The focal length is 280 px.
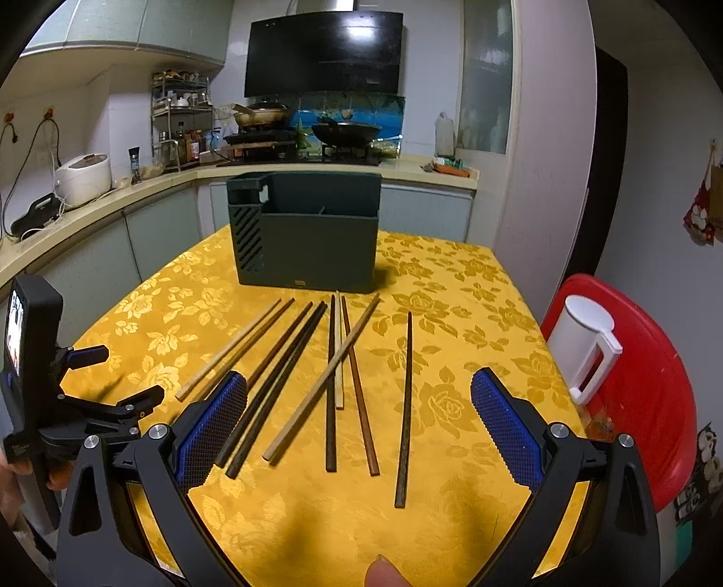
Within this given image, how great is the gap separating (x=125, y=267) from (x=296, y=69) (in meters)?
1.252

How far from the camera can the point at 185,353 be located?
10.72 inches

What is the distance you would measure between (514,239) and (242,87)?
5.518ft

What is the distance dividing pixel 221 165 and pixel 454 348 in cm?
125.8

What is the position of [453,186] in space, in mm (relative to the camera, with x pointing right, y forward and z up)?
(358, 962, 419)

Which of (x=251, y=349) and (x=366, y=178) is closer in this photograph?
(x=251, y=349)

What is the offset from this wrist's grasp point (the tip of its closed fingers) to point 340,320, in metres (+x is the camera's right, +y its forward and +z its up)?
(-0.023, 0.215, 0.007)

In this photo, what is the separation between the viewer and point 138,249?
0.762 metres

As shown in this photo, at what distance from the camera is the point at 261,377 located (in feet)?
0.852

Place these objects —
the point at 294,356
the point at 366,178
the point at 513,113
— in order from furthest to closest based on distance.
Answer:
1. the point at 513,113
2. the point at 366,178
3. the point at 294,356

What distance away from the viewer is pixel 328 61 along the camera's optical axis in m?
1.048

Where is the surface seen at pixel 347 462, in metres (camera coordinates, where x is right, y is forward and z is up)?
(-0.009, 0.192, -0.130)

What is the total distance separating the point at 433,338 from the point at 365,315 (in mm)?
89

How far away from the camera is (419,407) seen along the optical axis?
0.241 metres

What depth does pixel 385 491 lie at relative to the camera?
170 millimetres

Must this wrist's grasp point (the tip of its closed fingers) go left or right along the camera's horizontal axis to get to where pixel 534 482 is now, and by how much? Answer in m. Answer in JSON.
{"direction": "right", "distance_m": 0.050}

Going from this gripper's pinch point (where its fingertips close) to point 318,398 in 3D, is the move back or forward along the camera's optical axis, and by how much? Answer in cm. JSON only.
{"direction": "forward", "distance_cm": 11.6}

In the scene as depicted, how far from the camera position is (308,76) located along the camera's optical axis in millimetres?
1100

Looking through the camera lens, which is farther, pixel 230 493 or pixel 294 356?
pixel 294 356

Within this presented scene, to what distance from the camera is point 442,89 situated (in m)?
1.170

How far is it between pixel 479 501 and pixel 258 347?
0.269 metres

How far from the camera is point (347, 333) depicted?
325 mm

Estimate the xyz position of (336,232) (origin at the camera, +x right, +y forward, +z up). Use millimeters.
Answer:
(-29, 355, 83)

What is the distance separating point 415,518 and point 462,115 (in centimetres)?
159.6

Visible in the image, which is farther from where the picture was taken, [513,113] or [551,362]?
[513,113]

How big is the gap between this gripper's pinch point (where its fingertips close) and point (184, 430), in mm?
83

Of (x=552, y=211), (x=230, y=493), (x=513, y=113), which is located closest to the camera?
(x=230, y=493)
